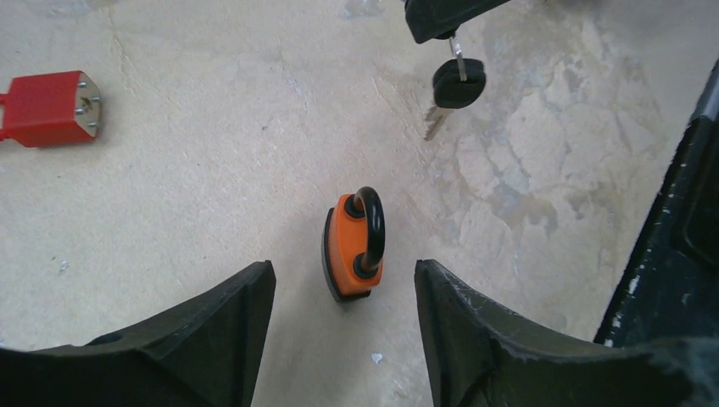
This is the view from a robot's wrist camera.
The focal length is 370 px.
If a scanner read this picture from top to bottom, which of the key seen at column 455, row 93 or the orange padlock would get scanned first? Answer in JSON.
Answer: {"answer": "the key"}
If this image loads line by line from the top down, which of the key seen at column 455, row 93 or the orange padlock appears on screen first? Answer in JSON.
Answer: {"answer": "the key"}
